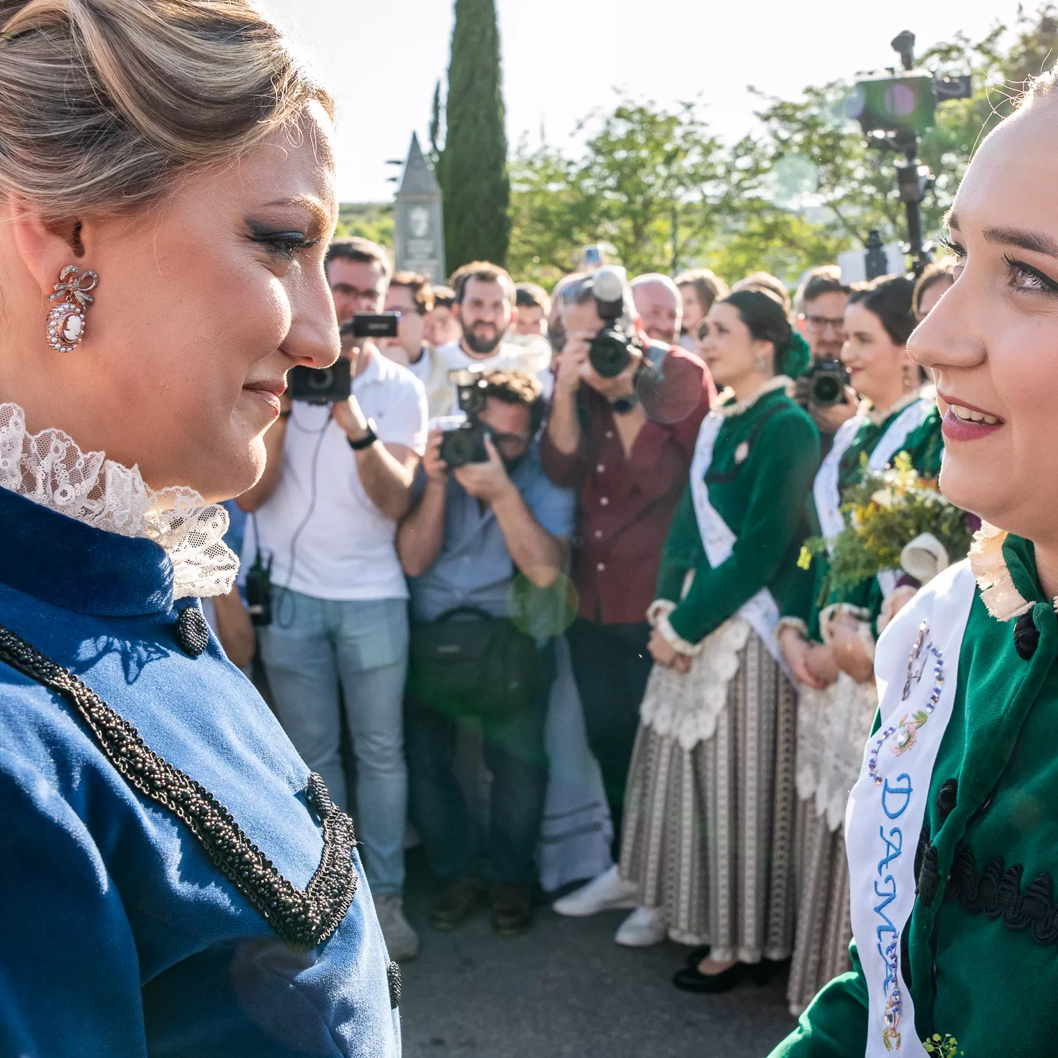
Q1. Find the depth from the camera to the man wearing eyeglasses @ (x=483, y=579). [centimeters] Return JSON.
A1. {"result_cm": 388.1}

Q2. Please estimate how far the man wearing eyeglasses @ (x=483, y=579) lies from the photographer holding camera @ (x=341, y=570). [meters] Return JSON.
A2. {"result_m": 0.374}

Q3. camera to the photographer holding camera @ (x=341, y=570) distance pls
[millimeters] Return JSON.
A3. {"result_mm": 3692}

